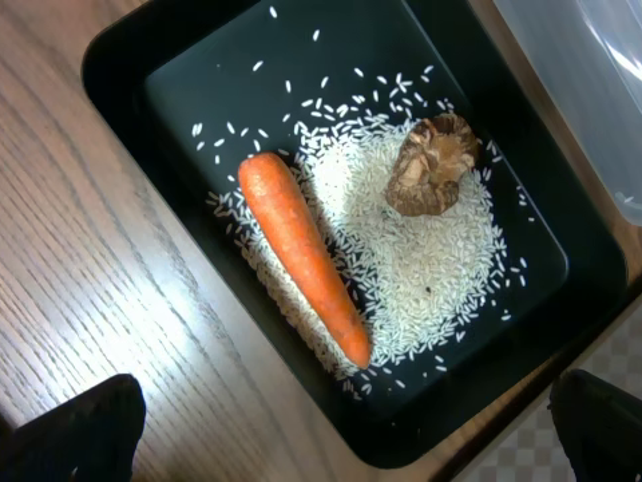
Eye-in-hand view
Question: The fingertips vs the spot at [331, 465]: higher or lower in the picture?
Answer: Higher

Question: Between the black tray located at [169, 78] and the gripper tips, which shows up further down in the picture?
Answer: The gripper tips

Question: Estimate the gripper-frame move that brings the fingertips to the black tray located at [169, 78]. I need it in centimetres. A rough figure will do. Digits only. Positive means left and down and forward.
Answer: 10, -5, 19

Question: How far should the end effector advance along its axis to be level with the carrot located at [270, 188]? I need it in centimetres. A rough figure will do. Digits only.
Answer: 14

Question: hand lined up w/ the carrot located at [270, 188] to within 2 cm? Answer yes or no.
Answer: No

